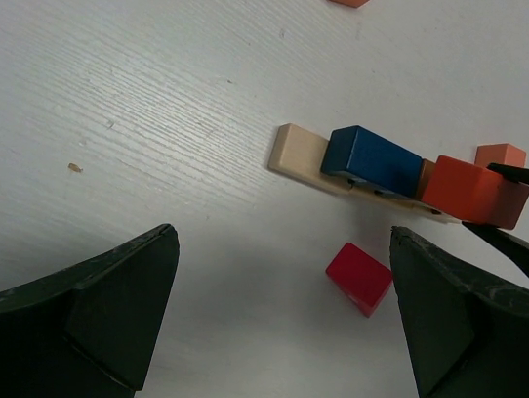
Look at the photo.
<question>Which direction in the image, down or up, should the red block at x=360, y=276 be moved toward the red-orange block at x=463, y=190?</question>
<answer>up</answer>
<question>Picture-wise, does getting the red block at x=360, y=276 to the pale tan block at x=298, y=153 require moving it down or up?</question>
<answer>up</answer>
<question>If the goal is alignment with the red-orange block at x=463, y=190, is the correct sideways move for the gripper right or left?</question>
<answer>right</answer>
